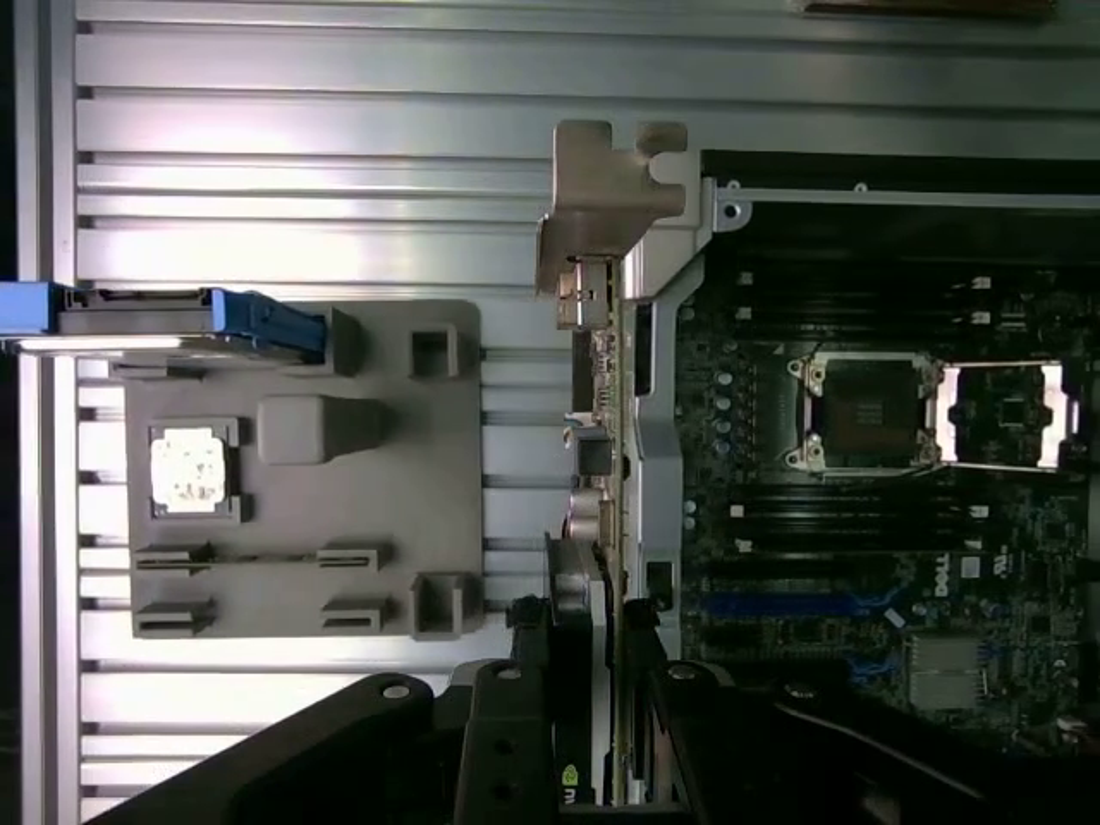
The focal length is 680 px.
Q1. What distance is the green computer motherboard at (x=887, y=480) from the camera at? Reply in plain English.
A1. Around 41.3 cm.

